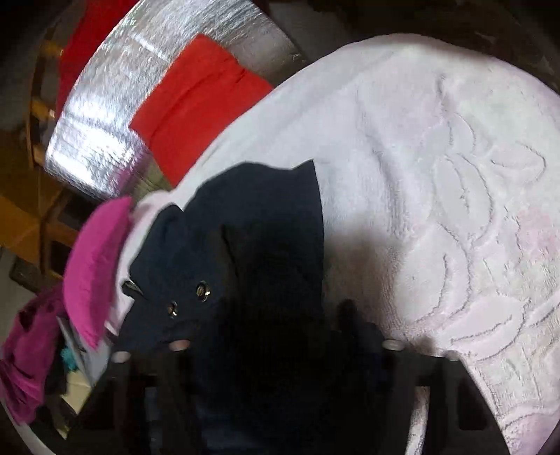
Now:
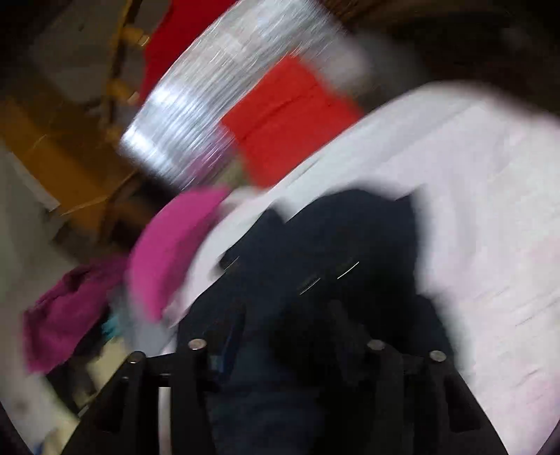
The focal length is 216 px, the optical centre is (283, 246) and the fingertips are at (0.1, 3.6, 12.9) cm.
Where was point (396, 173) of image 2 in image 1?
[298, 140]
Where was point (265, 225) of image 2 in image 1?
[164, 224]
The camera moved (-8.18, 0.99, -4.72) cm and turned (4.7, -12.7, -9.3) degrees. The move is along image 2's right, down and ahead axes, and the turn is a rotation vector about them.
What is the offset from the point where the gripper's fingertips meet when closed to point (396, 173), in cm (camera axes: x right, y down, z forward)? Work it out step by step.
Match in image 1: (298, 140)
Lens distortion: too large to triangulate
Depth: about 27.4 cm
Right of the camera: about 16.7 cm
Down from the camera: about -10.8 cm
From the fingertips = (right, down, depth) - fingertips = (16.7, -10.8, 27.4) - (0.1, 3.6, 12.9) = (16.6, -14.4, 14.5) cm
Between the fingers? no
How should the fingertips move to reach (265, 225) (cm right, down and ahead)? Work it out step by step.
Match in image 1: (164, 224)
Lens distortion: too large to triangulate
Depth: about 35.5 cm
Right of the camera: about -3.0 cm
Down from the camera: about -3.6 cm
From the fingertips = (right, down, depth) - fingertips = (-3.0, -3.6, 35.5) - (0.1, 3.6, 12.9) = (-3.1, -7.2, 22.6) cm
Between the fingers? no
